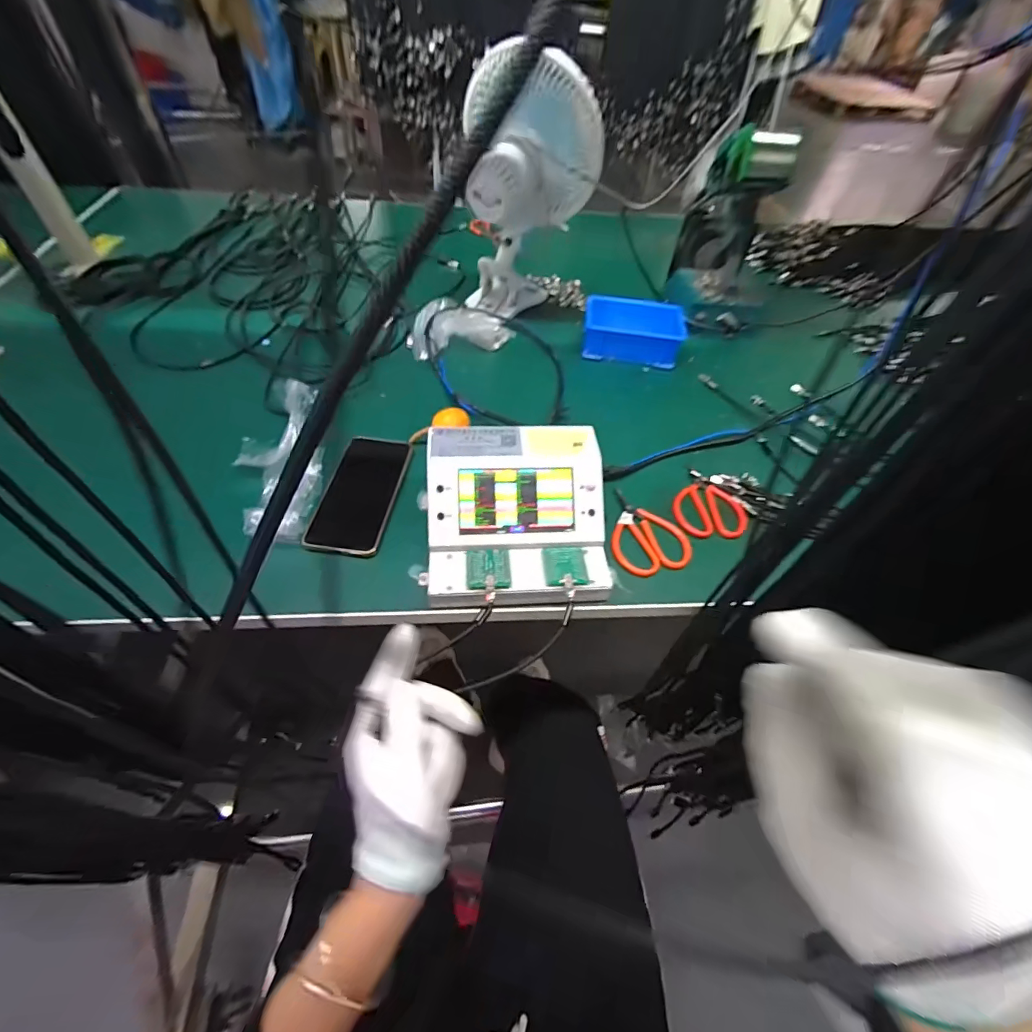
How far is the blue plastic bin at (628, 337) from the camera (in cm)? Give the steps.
Endpoints: (583, 324), (686, 338)
Real span: about 15.9 cm
Span in pixels = sqrt((686 - 583)^2 + (338 - 324)^2) = 104 px
Focal length: about 460 px
Depth = focal length * real span / span in pixels = 460 * 15.9 / 104 = 70.3 cm
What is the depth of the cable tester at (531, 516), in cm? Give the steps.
Endpoints: (426, 516), (605, 516)
Real span: about 17.3 cm
Span in pixels = 605 - 426 = 179 px
Depth = focal length * real span / span in pixels = 460 * 17.3 / 179 = 44.5 cm
